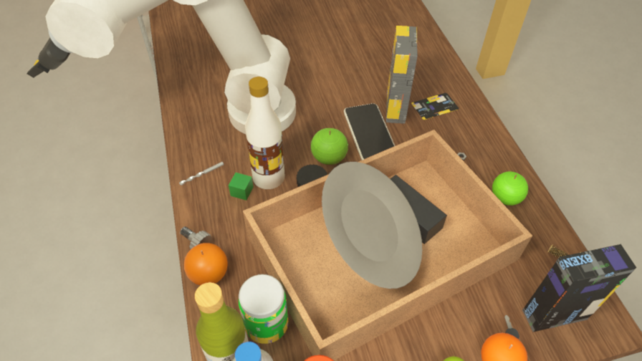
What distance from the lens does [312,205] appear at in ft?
3.11

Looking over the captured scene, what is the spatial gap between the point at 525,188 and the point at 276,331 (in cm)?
49.3

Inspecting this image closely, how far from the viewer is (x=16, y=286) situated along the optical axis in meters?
1.71

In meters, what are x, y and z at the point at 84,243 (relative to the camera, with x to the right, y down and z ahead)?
(-0.793, 0.212, 1.805)

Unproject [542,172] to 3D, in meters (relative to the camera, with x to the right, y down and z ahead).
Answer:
(0.826, -0.031, 2.009)

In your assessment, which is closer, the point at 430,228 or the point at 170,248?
the point at 430,228

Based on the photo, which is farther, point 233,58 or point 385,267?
point 233,58

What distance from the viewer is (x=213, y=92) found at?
1.15 m

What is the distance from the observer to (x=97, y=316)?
5.402 ft

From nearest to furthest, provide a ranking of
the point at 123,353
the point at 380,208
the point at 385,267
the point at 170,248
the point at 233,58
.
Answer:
the point at 385,267, the point at 380,208, the point at 233,58, the point at 123,353, the point at 170,248

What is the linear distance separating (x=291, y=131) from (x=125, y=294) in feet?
3.08

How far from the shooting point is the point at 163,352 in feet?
5.18

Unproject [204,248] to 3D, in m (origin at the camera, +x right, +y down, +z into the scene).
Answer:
(-0.182, 0.106, 0.844)

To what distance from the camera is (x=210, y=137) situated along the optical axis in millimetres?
1073

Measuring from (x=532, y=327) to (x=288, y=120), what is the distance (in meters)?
0.57

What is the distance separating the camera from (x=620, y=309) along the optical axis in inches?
33.47

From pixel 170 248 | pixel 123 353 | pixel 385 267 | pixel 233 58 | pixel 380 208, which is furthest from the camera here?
pixel 170 248

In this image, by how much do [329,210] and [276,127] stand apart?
0.19 meters

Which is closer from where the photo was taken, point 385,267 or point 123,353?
point 385,267

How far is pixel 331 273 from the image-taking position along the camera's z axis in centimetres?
88.3

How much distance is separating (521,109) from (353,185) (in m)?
1.60

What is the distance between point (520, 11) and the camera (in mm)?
2082

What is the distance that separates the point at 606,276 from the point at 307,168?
1.696 ft
